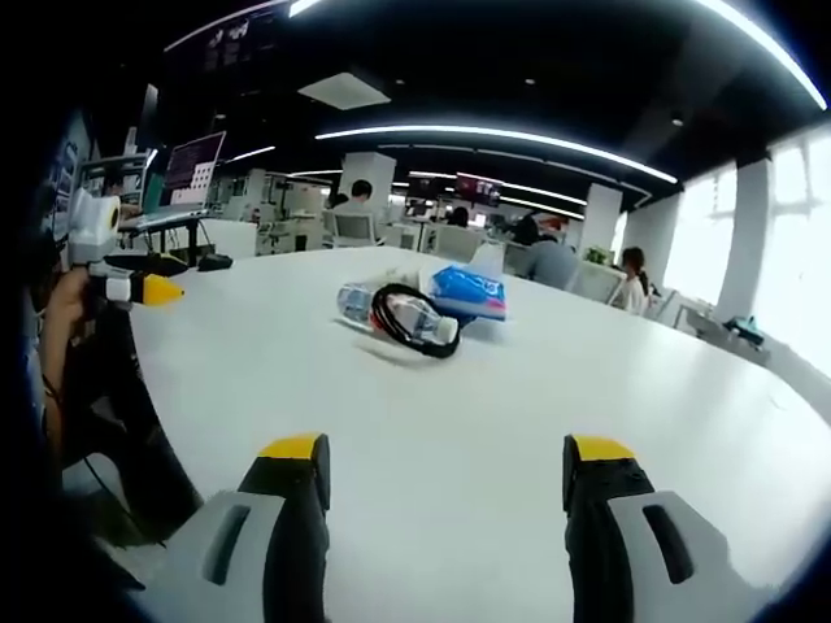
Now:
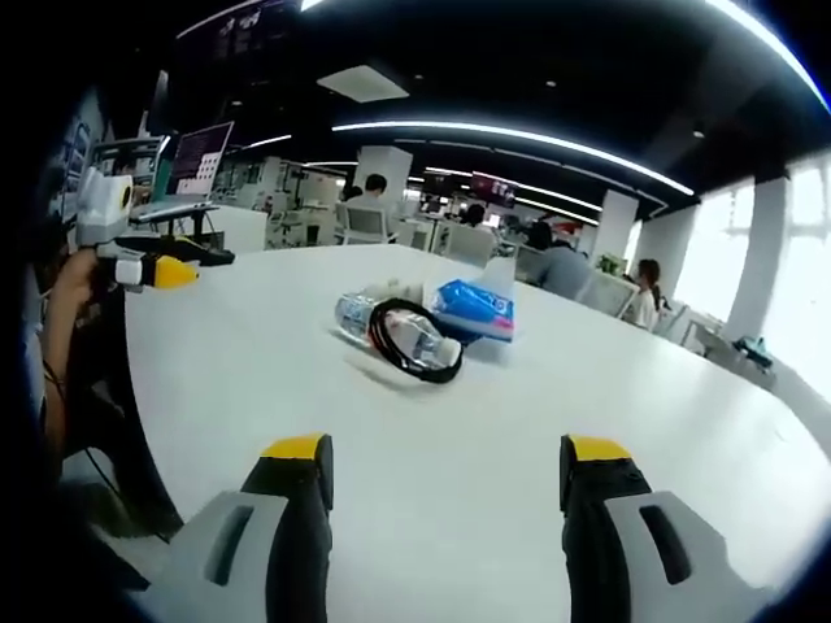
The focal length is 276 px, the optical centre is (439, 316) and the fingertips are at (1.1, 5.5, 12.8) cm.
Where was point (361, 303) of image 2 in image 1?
[362, 291]
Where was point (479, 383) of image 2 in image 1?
[477, 360]
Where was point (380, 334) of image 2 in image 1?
[383, 314]
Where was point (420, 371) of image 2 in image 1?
[422, 345]
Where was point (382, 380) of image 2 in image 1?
[386, 358]
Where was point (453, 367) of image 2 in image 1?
[452, 344]
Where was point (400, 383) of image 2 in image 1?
[403, 359]
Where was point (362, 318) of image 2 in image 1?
[364, 306]
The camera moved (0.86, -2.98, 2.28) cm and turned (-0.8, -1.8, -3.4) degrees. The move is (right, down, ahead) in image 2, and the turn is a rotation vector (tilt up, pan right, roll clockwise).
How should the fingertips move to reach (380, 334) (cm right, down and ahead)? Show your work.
In image 1: (383, 314)
Lens distortion: small
With the camera's turn undone = (383, 314) rotated by (0.8, 1.8, 3.4) degrees = (392, 307)
Parallax in y = 307 − 334 = -27 px
Pixels from centre = 307 − 316 = -9 px
Depth = (focal length × move down − pixels from centre × move ahead) / parallax = (276 × (-2.98) − (-9) × 2.28) / (-27) = (-822.48 − (-20.52)) / (-27) = -801.96 / (-27) = 29.7 cm
Right of the camera ≈ -6.5 cm
Down from the camera ≈ 1.9 cm
From the fingertips = (right, down, depth) − fingertips = (-6.5, 1.9, 29.7) − (1.1, 5.5, 12.8) = (-7.6, -3.6, 16.9) cm
If I closed now, would that point be between the fingertips? no
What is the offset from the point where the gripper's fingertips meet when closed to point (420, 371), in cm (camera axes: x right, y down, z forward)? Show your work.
In image 1: (422, 345)
Lens distortion: small
With the camera's turn undone = (422, 345) rotated by (0.8, 1.8, 3.4) degrees = (429, 340)
Parallax in y = 340 − 371 = -31 px
Pixels from centre = 340 − 316 = 24 px
Depth = (focal length × move down − pixels from centre × move ahead) / parallax = (276 × (-2.98) − 24 × 2.28) / (-31) = (-822.48 − 54.72) / (-31) = -877.2 / (-31) = 28.3 cm
Right of the camera ≈ -2.0 cm
Down from the camera ≈ 5.8 cm
From the fingertips = (right, down, depth) − fingertips = (-2.0, 5.8, 28.3) − (1.1, 5.5, 12.8) = (-3.1, 0.3, 15.5) cm
If I closed now, would that point be between the fingertips? no
